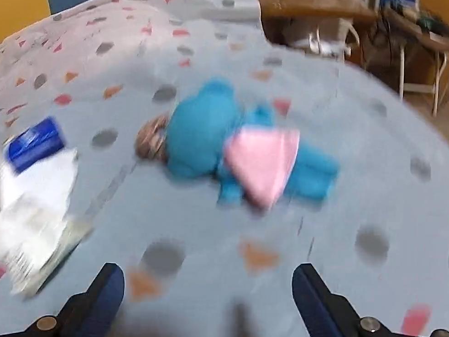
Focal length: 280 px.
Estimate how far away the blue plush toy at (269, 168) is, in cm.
23.8
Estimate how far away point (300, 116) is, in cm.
31.3
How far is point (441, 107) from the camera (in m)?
1.292
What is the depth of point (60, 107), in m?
0.356
